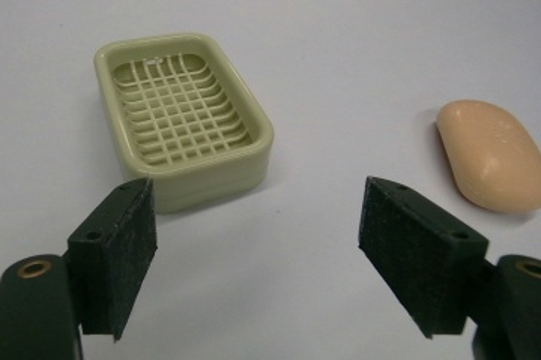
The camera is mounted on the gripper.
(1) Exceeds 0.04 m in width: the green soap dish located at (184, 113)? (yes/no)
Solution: Yes
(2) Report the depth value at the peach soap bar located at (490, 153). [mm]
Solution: 199
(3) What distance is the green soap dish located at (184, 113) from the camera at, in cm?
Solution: 20.9
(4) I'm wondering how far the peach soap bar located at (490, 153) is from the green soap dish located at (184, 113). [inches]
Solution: 7.6
